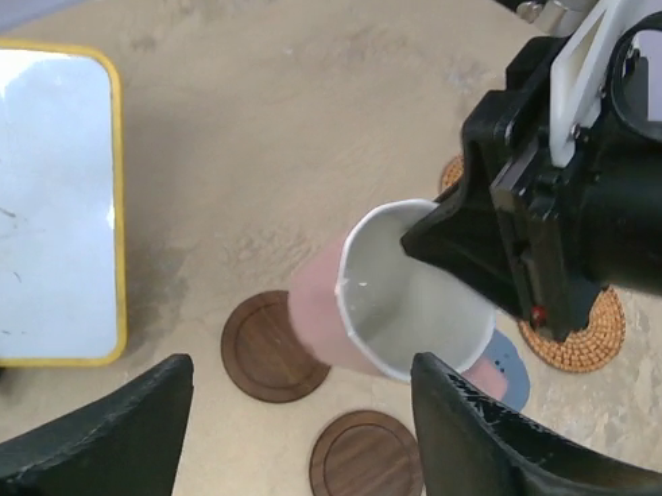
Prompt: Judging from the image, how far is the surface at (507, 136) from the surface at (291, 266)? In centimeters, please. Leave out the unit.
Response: 30.2

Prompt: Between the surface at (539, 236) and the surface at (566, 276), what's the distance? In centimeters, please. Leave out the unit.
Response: 2.1

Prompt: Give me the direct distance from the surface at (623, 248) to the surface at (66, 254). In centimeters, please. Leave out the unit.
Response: 32.6

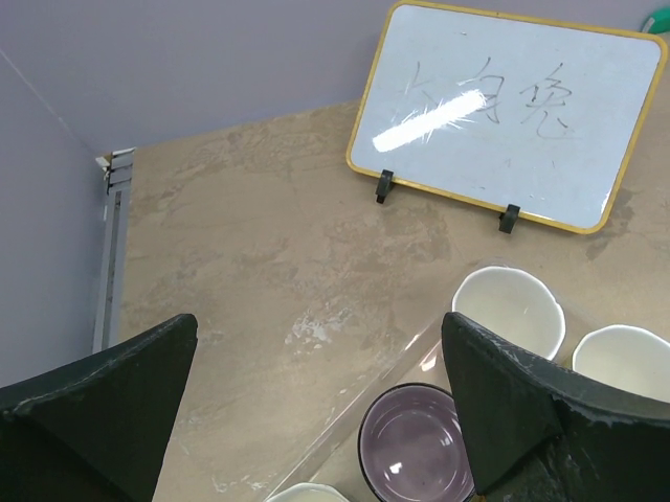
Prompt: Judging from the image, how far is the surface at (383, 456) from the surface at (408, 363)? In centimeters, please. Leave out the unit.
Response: 11.3

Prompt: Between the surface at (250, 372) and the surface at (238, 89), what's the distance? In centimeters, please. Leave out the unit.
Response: 38.7

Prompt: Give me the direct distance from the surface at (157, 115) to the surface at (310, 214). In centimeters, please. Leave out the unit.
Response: 28.0

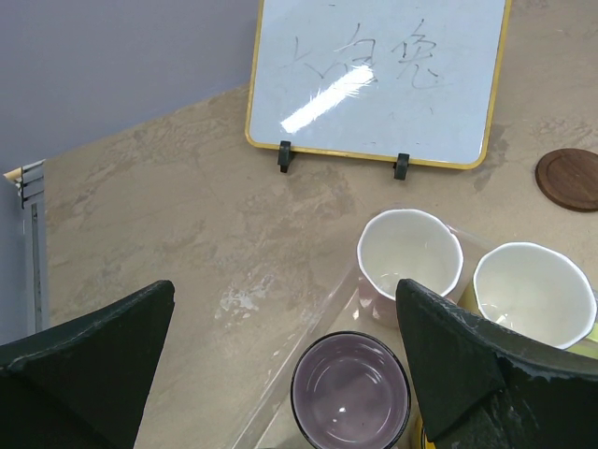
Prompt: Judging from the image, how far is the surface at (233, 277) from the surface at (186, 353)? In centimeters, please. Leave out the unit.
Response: 9.4

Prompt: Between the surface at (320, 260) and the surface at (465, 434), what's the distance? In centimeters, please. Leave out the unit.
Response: 33.1

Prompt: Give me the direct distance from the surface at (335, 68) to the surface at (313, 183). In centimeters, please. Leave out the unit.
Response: 14.5

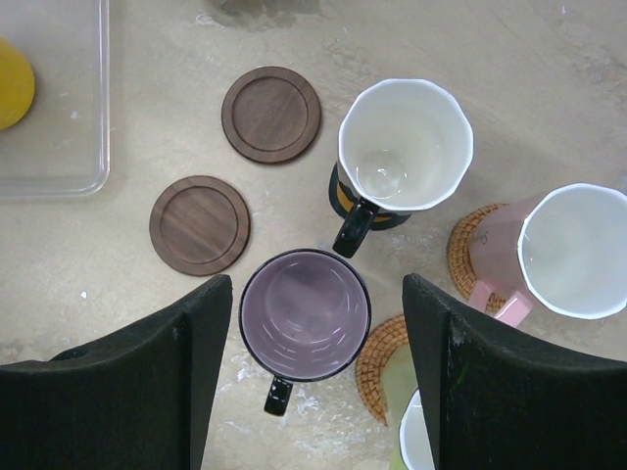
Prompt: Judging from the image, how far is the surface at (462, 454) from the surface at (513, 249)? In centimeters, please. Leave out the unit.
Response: 17.5

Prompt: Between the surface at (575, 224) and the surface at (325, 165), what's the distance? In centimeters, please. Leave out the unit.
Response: 20.2

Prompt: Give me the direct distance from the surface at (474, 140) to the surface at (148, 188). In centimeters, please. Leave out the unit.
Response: 30.2

